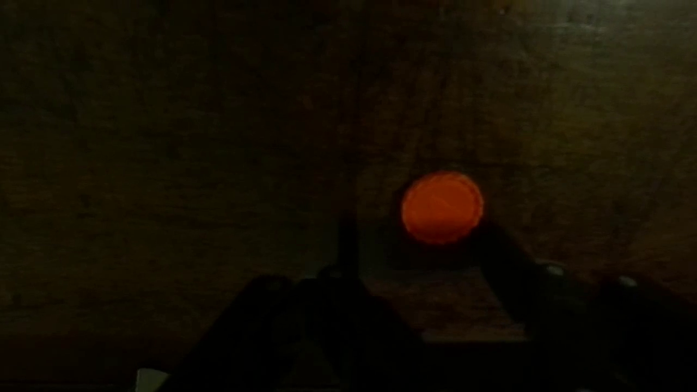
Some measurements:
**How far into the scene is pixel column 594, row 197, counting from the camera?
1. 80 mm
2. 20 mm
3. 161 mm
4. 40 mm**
3

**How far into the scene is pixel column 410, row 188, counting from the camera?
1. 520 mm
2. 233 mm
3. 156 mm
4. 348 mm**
3

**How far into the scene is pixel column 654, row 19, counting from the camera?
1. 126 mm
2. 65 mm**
1

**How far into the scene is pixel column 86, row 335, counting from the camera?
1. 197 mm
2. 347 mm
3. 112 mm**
1

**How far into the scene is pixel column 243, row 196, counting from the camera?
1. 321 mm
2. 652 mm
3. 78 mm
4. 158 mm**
4

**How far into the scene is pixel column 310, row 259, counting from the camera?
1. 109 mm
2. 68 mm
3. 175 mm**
3

